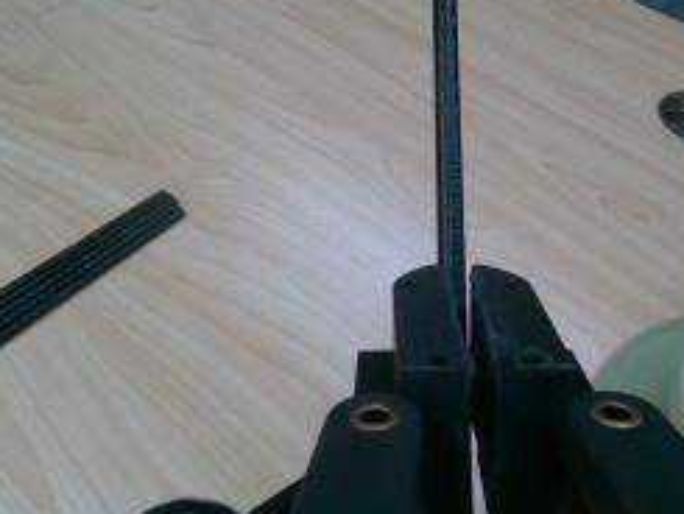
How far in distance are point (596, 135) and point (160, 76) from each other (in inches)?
10.92

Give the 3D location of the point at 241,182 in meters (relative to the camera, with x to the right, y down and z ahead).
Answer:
(-0.055, -0.041, 0.348)

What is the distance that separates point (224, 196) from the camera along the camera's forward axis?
0.343 metres

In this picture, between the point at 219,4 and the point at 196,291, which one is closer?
the point at 196,291

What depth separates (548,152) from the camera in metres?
0.349

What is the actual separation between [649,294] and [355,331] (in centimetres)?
14.8

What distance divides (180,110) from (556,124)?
23.2 centimetres

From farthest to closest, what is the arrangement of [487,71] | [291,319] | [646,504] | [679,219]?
[487,71], [679,219], [291,319], [646,504]

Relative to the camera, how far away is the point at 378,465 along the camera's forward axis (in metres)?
0.062

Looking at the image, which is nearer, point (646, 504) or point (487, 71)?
point (646, 504)

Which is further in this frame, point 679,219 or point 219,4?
point 219,4

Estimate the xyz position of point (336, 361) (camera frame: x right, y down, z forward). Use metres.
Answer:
(-0.002, 0.048, 0.280)

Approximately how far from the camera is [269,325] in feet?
0.964

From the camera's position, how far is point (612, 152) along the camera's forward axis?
347mm

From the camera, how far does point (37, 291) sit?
30.9cm

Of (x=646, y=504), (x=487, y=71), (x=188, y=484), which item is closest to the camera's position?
(x=646, y=504)

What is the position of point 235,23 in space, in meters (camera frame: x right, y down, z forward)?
(-0.072, -0.162, 0.436)

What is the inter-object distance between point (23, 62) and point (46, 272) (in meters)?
0.181

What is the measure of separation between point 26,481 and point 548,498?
9.74 inches

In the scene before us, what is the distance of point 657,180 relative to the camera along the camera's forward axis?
33.2 cm

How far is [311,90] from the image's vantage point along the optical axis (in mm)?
391

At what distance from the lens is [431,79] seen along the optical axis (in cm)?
39.0

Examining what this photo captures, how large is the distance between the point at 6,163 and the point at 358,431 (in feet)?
1.191
